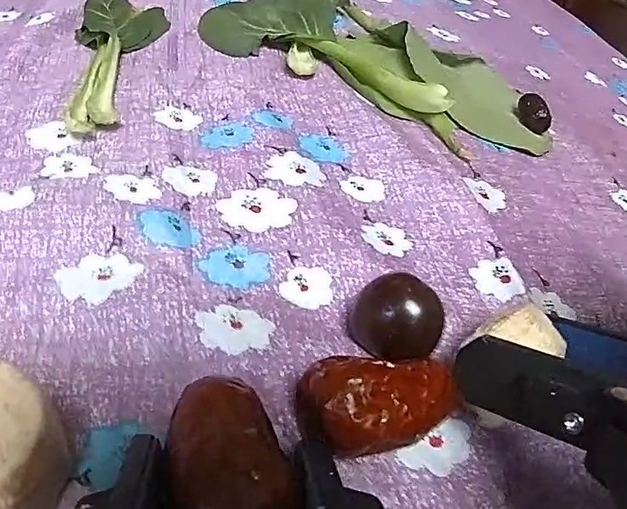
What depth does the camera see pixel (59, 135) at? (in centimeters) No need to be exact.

20

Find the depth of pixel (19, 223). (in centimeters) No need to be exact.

16

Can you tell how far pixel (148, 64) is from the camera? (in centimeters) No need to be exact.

25

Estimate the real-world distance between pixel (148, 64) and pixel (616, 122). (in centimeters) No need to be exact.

34

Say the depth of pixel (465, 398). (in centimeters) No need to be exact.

13

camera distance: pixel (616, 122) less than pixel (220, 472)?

No

